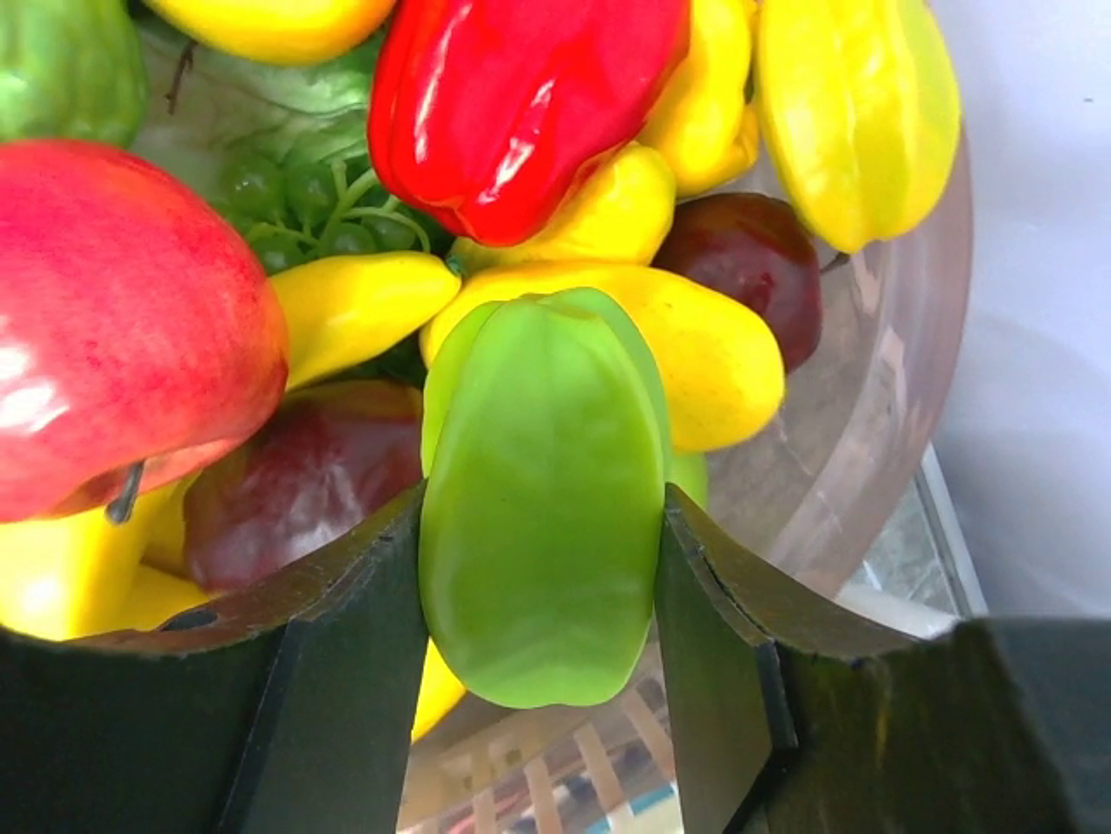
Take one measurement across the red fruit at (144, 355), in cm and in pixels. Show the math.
Physical span: about 6.9 cm
Edges: (144, 162), (144, 490)
Apparent span = 490 - 162 = 328 px
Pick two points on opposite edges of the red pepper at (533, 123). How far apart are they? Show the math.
Physical span: about 7.5 cm
Edges: (368, 123), (644, 123)
Apparent span = 644 - 368 = 276 px
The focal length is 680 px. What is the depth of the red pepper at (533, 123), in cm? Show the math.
Depth = focal length * physical span / apparent span = 680 * 7.5 / 276 = 18.5 cm
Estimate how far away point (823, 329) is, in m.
0.245
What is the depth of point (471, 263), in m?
0.218
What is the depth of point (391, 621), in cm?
10.6
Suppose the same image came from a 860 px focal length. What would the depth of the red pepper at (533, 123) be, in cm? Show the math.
Depth = focal length * physical span / apparent span = 860 * 7.5 / 276 = 23.4 cm
